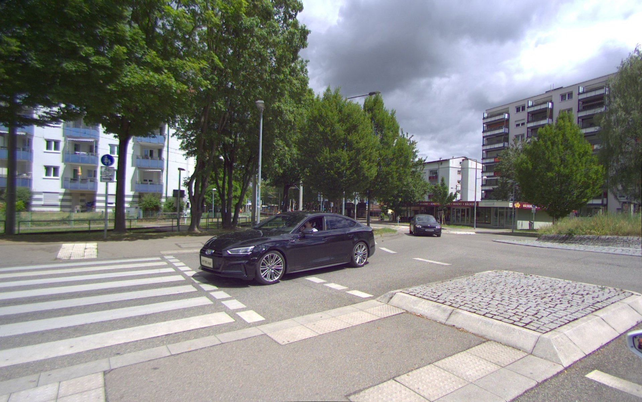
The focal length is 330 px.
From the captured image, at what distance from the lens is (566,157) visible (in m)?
27.6

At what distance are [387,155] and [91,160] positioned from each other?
32475 mm

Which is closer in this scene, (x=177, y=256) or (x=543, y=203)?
(x=177, y=256)

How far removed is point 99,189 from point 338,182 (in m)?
33.2

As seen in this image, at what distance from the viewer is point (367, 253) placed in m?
8.86

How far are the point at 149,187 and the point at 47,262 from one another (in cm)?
3248

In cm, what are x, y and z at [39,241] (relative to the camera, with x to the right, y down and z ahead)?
(-880, 113, 1021)

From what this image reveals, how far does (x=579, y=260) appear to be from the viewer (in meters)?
8.85

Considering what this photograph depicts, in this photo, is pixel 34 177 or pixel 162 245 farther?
pixel 34 177

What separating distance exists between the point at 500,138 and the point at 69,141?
7378 cm

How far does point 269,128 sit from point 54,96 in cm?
953

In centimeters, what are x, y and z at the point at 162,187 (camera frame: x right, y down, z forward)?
(-1900, -178, 3877)

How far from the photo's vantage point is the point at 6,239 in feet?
34.2

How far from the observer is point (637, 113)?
101ft

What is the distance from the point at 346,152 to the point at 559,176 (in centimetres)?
2210

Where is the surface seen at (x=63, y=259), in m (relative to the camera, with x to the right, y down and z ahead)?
(-6.56, 1.36, 8.31)

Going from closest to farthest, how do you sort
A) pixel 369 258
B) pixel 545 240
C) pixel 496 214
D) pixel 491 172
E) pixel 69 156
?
pixel 369 258 < pixel 545 240 < pixel 69 156 < pixel 496 214 < pixel 491 172

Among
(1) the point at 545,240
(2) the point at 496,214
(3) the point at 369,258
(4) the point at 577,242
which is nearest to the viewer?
(3) the point at 369,258

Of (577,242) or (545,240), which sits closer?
(577,242)

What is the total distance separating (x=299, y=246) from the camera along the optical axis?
706 centimetres

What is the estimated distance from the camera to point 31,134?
114ft

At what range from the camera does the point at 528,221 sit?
37160 millimetres

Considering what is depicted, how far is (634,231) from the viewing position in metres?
12.0
